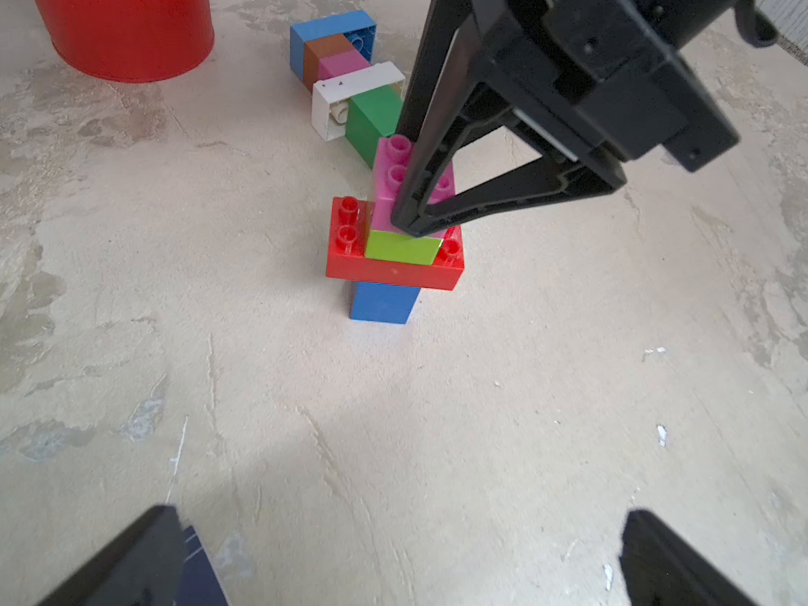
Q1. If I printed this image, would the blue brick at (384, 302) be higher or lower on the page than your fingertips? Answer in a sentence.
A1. The blue brick at (384, 302) is higher in the image.

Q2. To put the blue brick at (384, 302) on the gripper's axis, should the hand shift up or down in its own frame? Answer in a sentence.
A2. It's down in the gripper's frame.

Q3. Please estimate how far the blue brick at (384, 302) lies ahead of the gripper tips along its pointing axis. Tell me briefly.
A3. Something like 0.143 m.

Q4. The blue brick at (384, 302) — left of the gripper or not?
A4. yep

